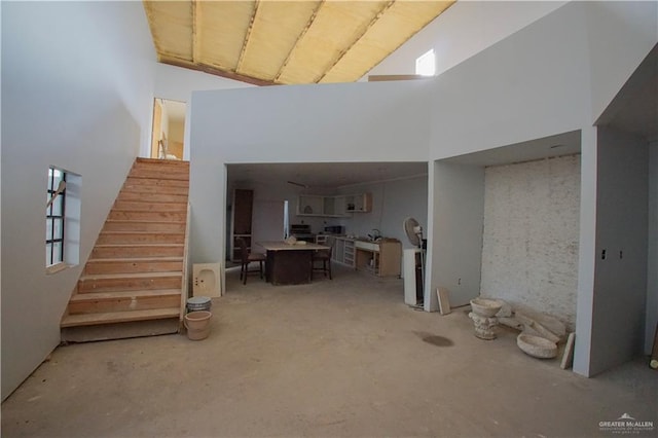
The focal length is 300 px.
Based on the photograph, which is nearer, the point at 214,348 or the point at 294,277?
the point at 214,348

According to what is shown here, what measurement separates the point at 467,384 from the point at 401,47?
25.5 feet

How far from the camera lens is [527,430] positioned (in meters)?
2.07

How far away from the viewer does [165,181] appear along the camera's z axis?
19.2 ft

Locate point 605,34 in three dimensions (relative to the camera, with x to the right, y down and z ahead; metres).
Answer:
(2.29, -1.53, 2.49)

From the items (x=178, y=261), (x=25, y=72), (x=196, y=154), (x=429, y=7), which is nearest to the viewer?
(x=25, y=72)

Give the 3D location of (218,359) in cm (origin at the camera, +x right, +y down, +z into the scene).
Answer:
(-110, 139, 298)

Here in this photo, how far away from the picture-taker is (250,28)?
716 cm

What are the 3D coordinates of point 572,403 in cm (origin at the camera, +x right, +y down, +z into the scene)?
(195, 148, 241)

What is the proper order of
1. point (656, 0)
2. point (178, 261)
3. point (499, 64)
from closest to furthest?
1. point (656, 0)
2. point (499, 64)
3. point (178, 261)

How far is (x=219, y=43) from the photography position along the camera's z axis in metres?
7.88

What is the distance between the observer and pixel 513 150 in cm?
383

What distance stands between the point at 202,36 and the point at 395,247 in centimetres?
715

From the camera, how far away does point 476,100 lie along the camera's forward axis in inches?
155

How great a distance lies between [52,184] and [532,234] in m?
5.98

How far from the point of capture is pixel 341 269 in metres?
7.95

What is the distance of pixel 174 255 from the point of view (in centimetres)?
449

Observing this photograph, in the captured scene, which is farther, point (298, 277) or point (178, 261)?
point (298, 277)

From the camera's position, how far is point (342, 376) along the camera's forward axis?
2701 mm

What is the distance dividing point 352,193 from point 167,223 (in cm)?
555

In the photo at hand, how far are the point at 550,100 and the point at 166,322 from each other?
4.91 meters

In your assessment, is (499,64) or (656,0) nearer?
(656,0)

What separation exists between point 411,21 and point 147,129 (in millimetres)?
6741
